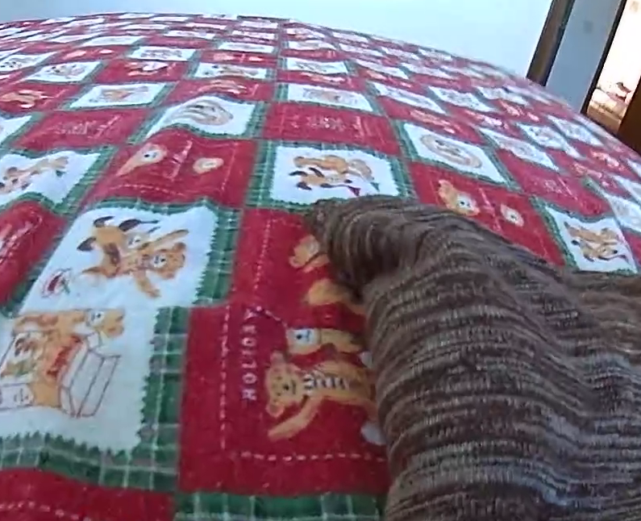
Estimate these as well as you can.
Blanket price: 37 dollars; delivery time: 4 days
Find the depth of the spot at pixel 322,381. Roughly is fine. Maybe 16cm.
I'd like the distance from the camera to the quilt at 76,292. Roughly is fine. Roughly 18cm from the viewpoint.
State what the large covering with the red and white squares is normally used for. It is normally used to cover a bed and keep people warm.
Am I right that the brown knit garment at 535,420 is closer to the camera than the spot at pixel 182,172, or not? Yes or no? Yes.
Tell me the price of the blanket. The blanket's price is 37 dollars.
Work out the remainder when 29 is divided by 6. The remainder is 5, because 6 times 4 is 24 and 29 minus 24 is 5.
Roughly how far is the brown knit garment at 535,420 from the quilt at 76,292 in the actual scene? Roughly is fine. Close to 17cm.
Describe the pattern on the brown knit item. Thin ribbed stripes in brown and grey
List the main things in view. A patchwork-style bed covering, a brown knit item, a pale wall, a doorway
